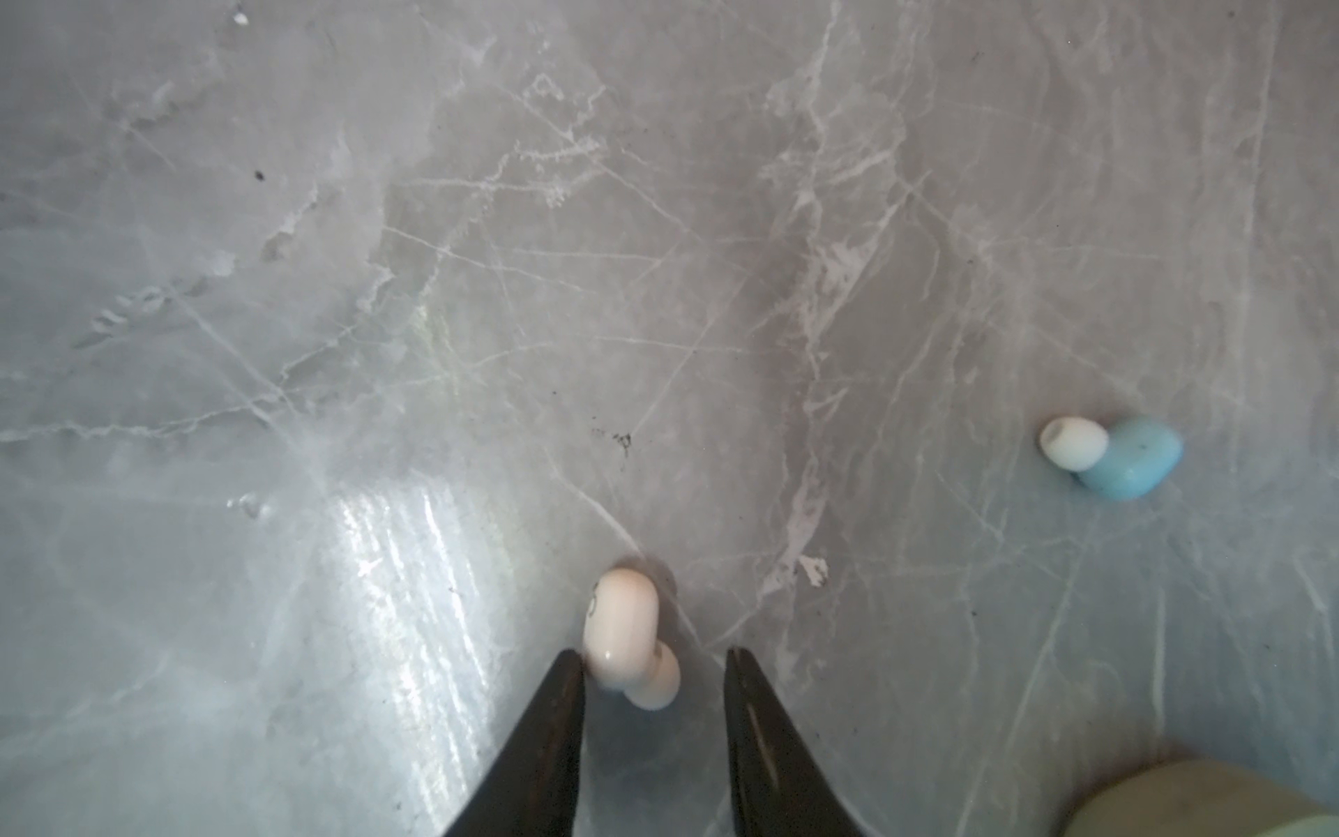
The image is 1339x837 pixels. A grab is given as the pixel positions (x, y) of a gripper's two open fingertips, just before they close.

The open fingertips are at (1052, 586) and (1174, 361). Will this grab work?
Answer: Yes

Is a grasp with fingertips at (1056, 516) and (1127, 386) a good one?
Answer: Yes

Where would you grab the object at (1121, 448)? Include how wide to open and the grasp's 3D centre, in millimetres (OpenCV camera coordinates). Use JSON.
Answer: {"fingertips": [[1080, 374], [1098, 548]], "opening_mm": 40, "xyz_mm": [108, 13, 117]}

